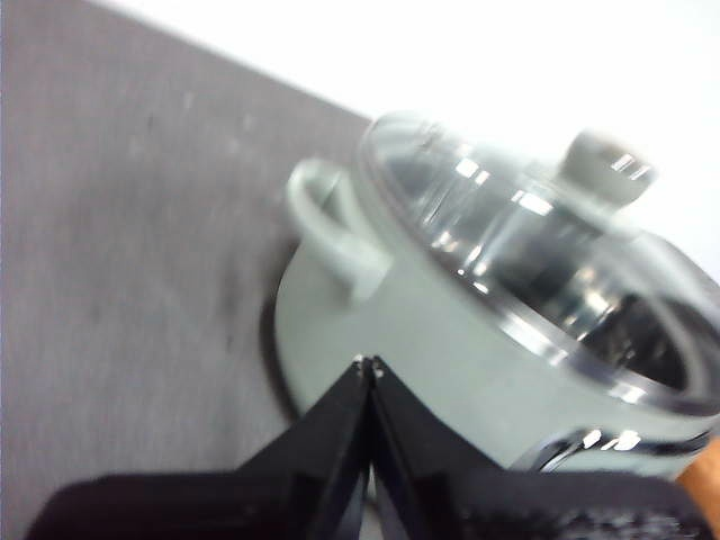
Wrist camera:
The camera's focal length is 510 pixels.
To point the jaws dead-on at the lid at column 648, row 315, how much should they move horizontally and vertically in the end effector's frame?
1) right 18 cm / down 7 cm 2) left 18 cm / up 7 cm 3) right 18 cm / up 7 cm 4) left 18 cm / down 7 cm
1) right 18 cm / down 7 cm
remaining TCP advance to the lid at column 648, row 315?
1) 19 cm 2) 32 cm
1) 19 cm
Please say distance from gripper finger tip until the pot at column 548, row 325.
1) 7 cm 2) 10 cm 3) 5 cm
2) 10 cm
